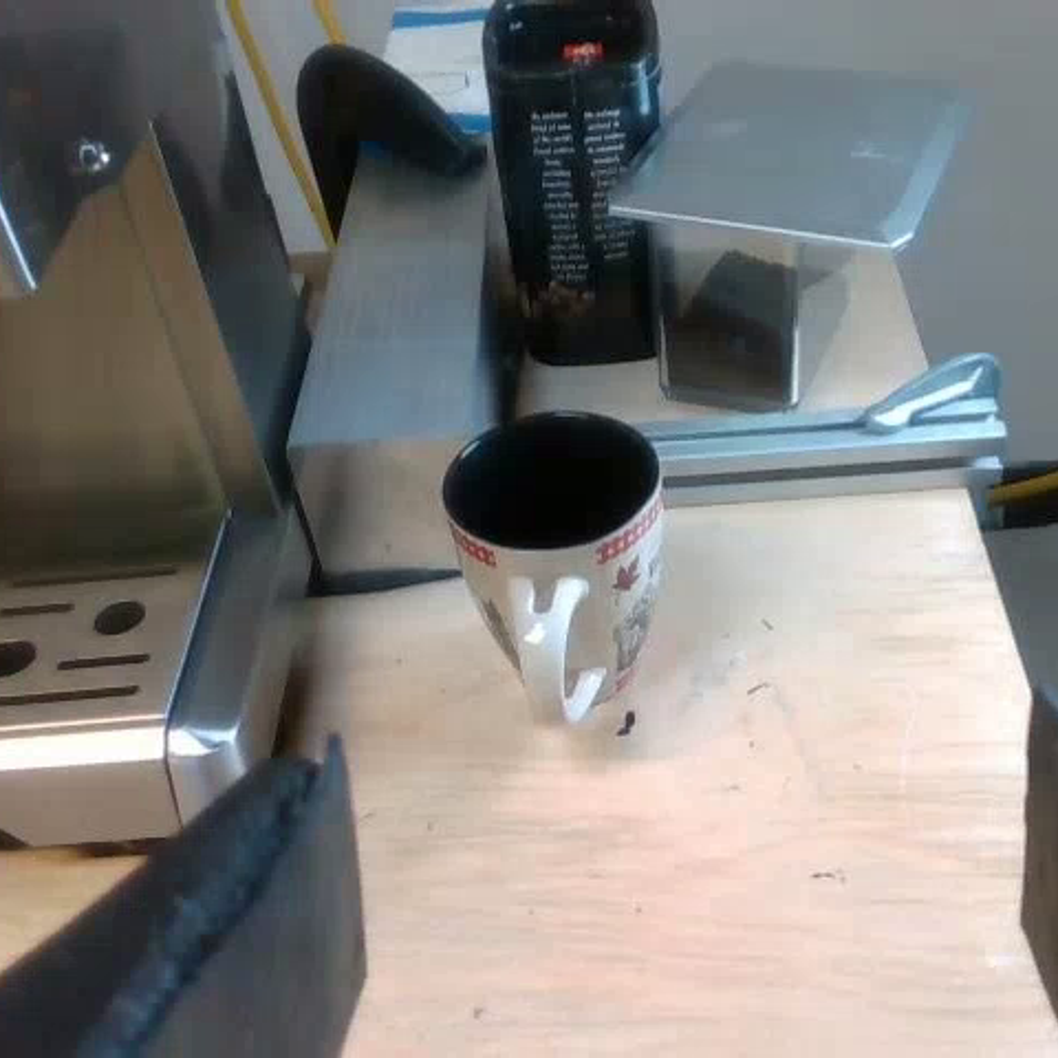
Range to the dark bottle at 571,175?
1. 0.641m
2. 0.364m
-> 1
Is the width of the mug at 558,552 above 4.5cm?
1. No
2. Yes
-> 2
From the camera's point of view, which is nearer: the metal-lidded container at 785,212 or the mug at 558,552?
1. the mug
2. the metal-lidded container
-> 1
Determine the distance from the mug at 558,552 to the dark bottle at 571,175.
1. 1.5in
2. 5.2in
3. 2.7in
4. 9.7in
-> 4
